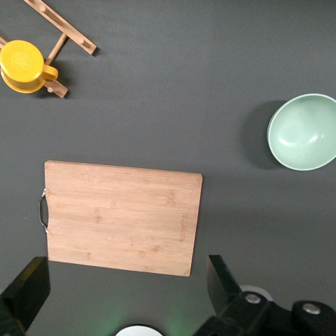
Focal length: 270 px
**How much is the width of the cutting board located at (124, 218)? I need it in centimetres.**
about 32.8 cm

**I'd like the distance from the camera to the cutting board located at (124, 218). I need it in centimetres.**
about 58.6 cm

